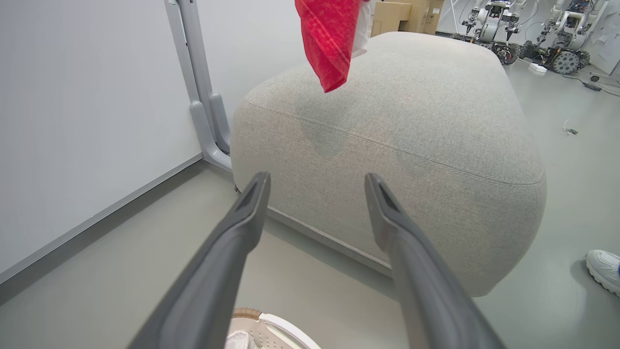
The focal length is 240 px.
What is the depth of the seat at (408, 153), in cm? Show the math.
Real size ~ 50.9 cm
Edge pixels: (236, 110), (546, 188)
Apparent size = sqrt((546 - 236)**2 + (188 - 110)**2) = 320 px
Distance from the camera = focal length * real size / apparent size = 240 * 50.9 / 320 = 38.2 cm
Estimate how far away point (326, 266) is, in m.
0.535
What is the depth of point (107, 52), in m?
0.435
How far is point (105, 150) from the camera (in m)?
0.489
